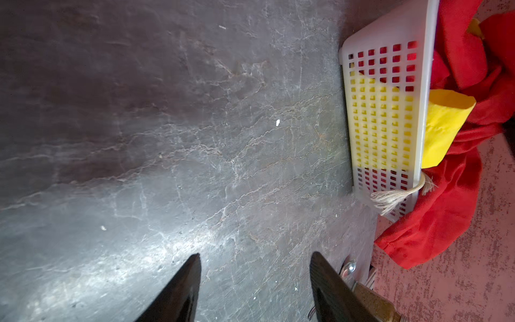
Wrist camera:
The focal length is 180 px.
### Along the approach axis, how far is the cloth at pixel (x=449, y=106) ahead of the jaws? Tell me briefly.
Roughly 12.5 centimetres ahead of the tips.

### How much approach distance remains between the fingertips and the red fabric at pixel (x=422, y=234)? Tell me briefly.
14.6 centimetres along the approach axis.

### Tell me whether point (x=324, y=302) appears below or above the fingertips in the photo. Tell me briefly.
In the photo, point (x=324, y=302) is below the fingertips.

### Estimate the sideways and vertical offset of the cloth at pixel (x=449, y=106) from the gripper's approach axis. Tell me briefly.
The gripper should go 20.2 centimetres right and 5.0 centimetres up.

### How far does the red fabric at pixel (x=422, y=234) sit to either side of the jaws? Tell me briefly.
27.3 centimetres right, roughly.

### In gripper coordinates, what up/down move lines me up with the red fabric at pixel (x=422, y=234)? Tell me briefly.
You'd move 14.4 centimetres down.

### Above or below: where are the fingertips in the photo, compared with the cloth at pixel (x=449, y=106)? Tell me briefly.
In the photo, the fingertips are below the cloth at pixel (x=449, y=106).

